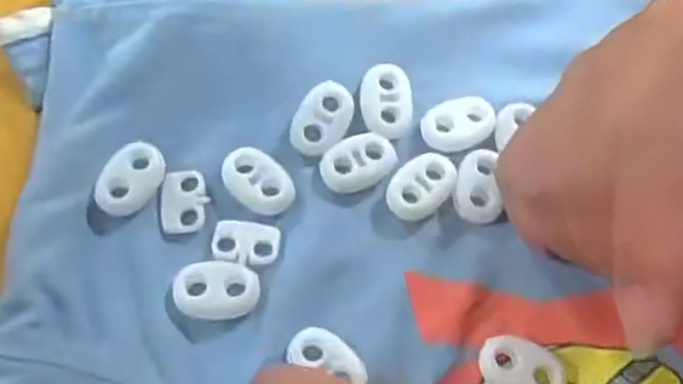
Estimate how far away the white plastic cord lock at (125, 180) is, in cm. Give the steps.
Endpoints: (151, 144), (108, 216)
Real size ≈ 2.3 cm
Size in the image = √((151 - 108)² + (216 - 144)²) = 84 px
Focal length ≈ 760 px
Distance from the camera = focal length × real size / size in the image = 760 × 2.3 / 84 = 20.8 cm
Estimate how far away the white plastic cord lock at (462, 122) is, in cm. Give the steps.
Endpoints: (419, 125), (495, 125)
Real size ≈ 2.2 cm
Size in the image = 495 - 419 = 76 px
Distance from the camera = focal length × real size / size in the image = 760 × 2.2 / 76 = 22.0 cm
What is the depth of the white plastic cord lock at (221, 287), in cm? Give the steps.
Endpoints: (171, 291), (261, 291)
Real size ≈ 2.4 cm
Size in the image = 261 - 171 = 90 px
Distance from the camera = focal length × real size / size in the image = 760 × 2.4 / 90 = 20.3 cm
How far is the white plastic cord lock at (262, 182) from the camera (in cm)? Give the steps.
Endpoints: (229, 154), (286, 210)
Real size ≈ 2.2 cm
Size in the image = √((286 - 229)² + (210 - 154)²) = 80 px
Distance from the camera = focal length × real size / size in the image = 760 × 2.2 / 80 = 20.9 cm
